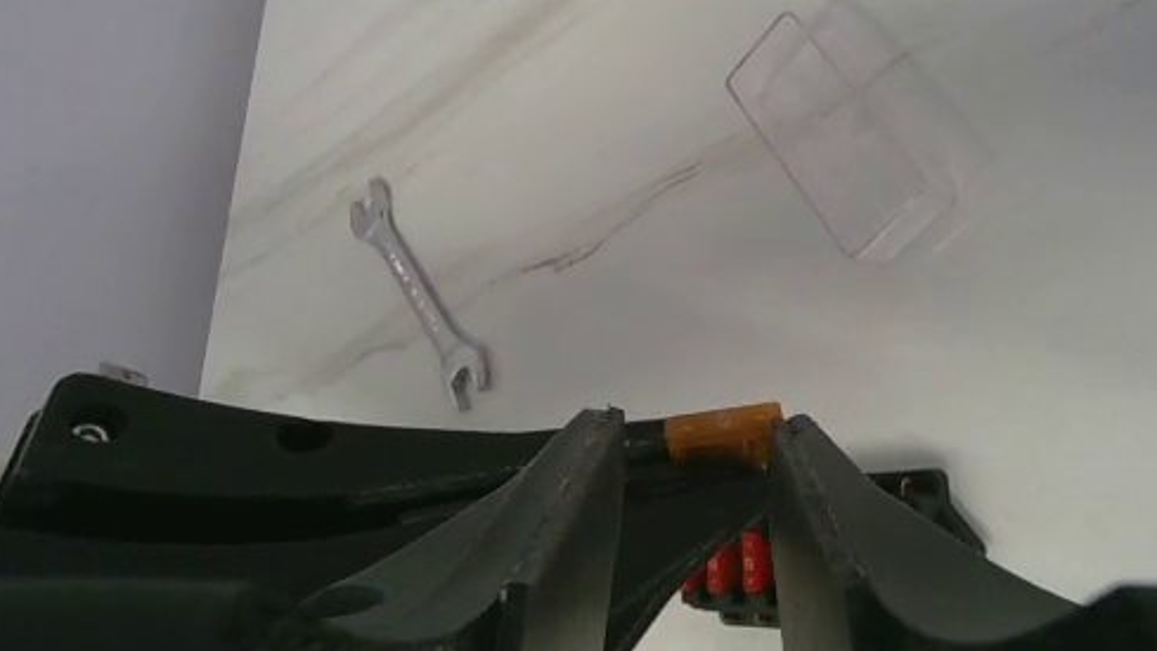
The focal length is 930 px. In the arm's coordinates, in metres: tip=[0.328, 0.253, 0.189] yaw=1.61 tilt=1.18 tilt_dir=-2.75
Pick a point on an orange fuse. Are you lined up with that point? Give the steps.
Orange fuse: pixel (725, 434)
Going straight down, the gripper lands at: (695, 434)
Error right in the image ≈ 0.006 m
Error up in the image ≈ 0.000 m
Image right, in the arm's axes = (cos(yaw), sin(yaw)) = (cos(1.61), sin(1.61)) = (-0.039, 0.999)
Image up, in the arm's axes = (-sin(yaw), cos(yaw)) = (-0.999, -0.039)
Move = error right × image right + error up × image up = 0.006 × (-0.039, 0.999) + 0.000 × (-0.999, -0.039) = (0.000, 0.006) m
Target = tip + move = (0.328, 0.253) + (0.000, 0.006) = (0.328, 0.259) m
Distance to move = √(0.000² + 0.006²) = 0.006 m
Lined up (within 0.02 m)? 0.006 < 0.02, so yes
